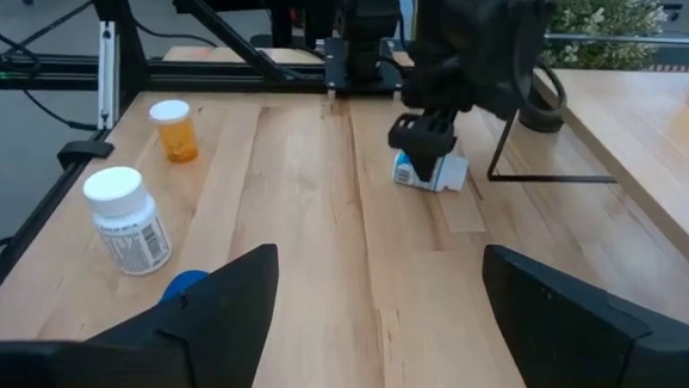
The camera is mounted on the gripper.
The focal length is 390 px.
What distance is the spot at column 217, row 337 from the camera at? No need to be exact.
7 cm

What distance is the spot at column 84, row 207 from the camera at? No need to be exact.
42 cm

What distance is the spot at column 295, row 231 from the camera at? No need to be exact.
41 cm

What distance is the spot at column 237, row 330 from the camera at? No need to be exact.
8 cm

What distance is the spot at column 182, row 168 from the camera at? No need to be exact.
48 cm

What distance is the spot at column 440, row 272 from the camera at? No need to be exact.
38 cm

